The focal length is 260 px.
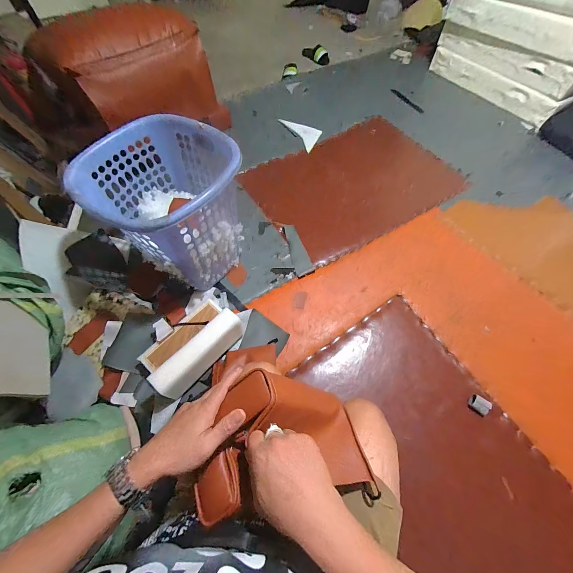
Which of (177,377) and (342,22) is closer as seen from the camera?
(177,377)

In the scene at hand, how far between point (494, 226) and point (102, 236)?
1.60 metres

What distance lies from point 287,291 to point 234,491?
68.2 centimetres

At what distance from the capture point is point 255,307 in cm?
94.5

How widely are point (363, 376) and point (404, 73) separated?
2.05m

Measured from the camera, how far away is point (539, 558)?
2.001 feet

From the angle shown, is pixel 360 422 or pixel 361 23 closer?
pixel 360 422

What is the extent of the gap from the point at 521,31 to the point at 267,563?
7.053 ft

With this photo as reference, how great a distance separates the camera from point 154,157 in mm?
868

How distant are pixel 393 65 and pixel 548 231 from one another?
148.6 cm

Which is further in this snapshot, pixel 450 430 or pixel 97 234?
pixel 97 234

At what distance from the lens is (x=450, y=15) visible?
1.41 m

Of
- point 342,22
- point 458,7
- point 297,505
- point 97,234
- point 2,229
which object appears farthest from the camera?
point 342,22

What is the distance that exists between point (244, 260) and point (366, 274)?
48.2cm

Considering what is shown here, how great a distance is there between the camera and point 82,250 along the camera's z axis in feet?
2.95

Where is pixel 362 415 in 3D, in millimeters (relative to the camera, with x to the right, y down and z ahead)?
(166, 283, 572)

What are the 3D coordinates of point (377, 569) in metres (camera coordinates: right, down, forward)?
(0.088, 0.274, 0.254)

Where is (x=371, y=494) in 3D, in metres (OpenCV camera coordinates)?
(0.143, 0.347, 0.437)

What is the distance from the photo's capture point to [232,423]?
13.87 inches

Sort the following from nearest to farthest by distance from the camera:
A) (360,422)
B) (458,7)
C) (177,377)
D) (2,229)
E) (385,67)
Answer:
(360,422) → (177,377) → (2,229) → (458,7) → (385,67)

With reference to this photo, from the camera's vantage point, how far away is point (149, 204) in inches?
33.04

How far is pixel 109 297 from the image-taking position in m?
0.85

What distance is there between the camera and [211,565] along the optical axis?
243mm
